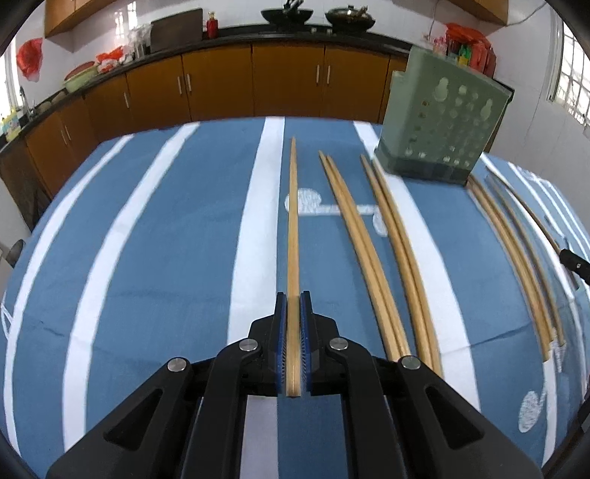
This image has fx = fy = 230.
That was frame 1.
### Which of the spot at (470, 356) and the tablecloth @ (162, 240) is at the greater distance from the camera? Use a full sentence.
Comparing the tablecloth @ (162, 240) and the spot at (470, 356), the more distant object is the tablecloth @ (162, 240).

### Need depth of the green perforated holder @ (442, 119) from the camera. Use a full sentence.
In this image, the depth of the green perforated holder @ (442, 119) is roughly 176 millimeters.

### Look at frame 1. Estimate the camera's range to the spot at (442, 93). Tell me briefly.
The depth at the spot at (442, 93) is 151 millimeters.

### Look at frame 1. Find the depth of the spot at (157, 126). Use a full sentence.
The spot at (157, 126) lies at roughly 1128 millimeters from the camera.

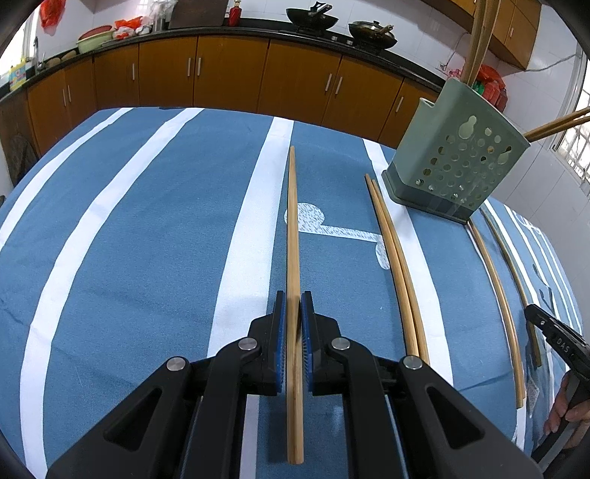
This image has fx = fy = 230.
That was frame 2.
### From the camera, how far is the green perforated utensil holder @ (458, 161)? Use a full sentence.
The camera sees the green perforated utensil holder @ (458, 161) at a depth of 178 millimeters.

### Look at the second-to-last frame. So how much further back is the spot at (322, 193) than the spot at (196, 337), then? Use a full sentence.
The depth of the spot at (322, 193) exceeds that of the spot at (196, 337) by 86 millimeters.

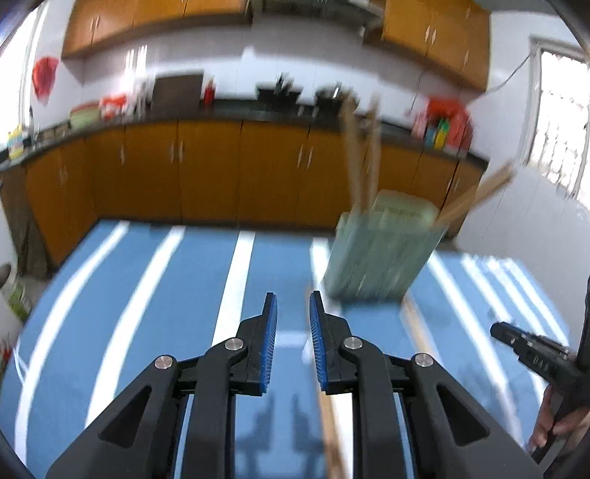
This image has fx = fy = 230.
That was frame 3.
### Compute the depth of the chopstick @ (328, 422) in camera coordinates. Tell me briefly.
The depth of the chopstick @ (328, 422) is 178 millimeters.

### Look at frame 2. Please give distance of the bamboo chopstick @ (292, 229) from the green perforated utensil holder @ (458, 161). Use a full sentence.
As the crow flies, the bamboo chopstick @ (292, 229) to the green perforated utensil holder @ (458, 161) is 177 millimeters.

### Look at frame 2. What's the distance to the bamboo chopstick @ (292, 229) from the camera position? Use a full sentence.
The range from the camera to the bamboo chopstick @ (292, 229) is 163 millimeters.

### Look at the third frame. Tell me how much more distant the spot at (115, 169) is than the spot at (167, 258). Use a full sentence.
Along the optical axis, the spot at (115, 169) is offset behind the spot at (167, 258) by 802 millimeters.

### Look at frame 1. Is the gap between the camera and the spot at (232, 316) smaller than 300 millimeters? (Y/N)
Y

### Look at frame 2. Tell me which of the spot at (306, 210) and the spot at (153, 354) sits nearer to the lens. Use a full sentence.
From the camera's viewpoint, the closer of the spot at (306, 210) and the spot at (153, 354) is the spot at (153, 354).

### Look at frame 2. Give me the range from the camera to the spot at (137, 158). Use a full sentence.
As far as I can tell, the spot at (137, 158) is 183 millimeters from the camera.

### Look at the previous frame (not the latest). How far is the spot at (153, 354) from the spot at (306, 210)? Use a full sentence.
Between the spot at (153, 354) and the spot at (306, 210), the distance is 147 millimeters.

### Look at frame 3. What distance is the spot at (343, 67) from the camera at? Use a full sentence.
The spot at (343, 67) appears at a camera distance of 1434 millimeters.

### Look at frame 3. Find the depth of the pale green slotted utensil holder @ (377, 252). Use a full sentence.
The distance between the lens and the pale green slotted utensil holder @ (377, 252) is 260 millimeters.

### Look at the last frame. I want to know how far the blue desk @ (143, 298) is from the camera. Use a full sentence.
The camera's distance to the blue desk @ (143, 298) comes out to 265 millimeters.

